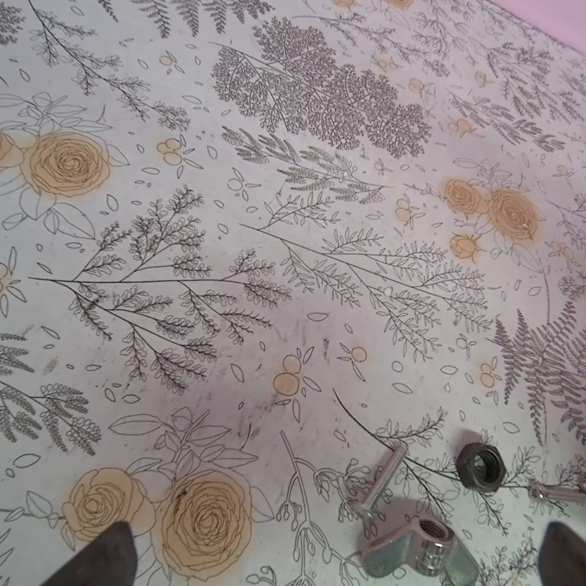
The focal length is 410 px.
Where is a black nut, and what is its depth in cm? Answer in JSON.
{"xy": [481, 470], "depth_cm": 21.3}
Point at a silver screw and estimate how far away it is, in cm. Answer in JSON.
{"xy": [363, 507], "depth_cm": 18.9}
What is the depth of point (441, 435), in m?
0.218
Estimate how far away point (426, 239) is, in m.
0.266
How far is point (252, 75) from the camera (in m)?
0.280
